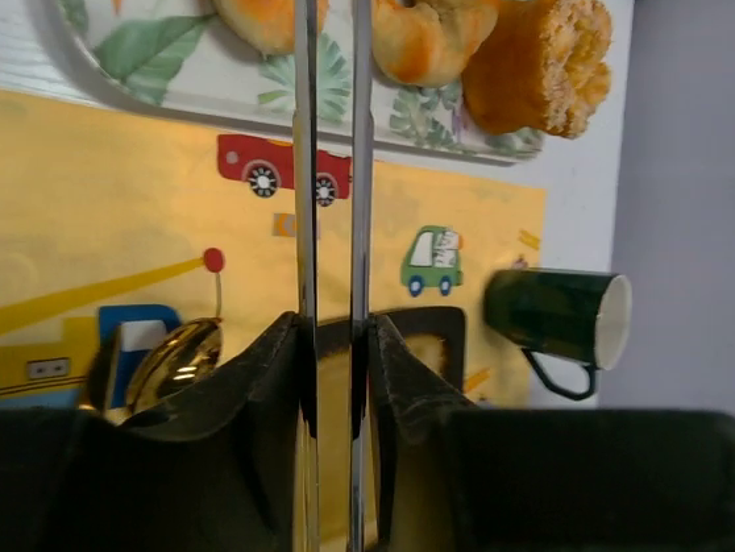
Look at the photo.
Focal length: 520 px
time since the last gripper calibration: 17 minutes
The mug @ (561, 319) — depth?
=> 44 cm
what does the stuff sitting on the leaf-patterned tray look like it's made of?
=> baked bread or pastry dough
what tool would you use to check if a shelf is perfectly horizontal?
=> a spirit level
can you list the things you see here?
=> breads, patterned tray, cup, shiny gold object, dark-rimmed item, printed mat, gripper
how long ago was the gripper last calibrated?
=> 17 minutes
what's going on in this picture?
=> a gripper hovers over a yellow mat printed with cartoon vehicles, with a tray of bread, a dark green mug on its side and a shiny gold object around it.
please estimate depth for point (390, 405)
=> 8 cm
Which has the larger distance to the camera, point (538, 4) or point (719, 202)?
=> point (719, 202)
